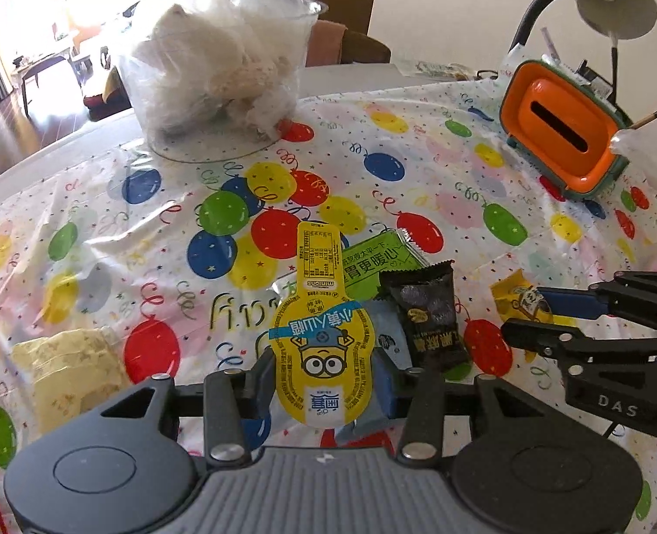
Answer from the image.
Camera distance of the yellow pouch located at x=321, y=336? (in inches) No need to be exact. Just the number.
6

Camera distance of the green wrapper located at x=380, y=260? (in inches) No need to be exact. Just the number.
9

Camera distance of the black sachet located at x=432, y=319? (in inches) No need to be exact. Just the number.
8

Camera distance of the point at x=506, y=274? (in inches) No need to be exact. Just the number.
10

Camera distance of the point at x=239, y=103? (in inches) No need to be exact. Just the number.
11

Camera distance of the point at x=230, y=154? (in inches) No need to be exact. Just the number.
12

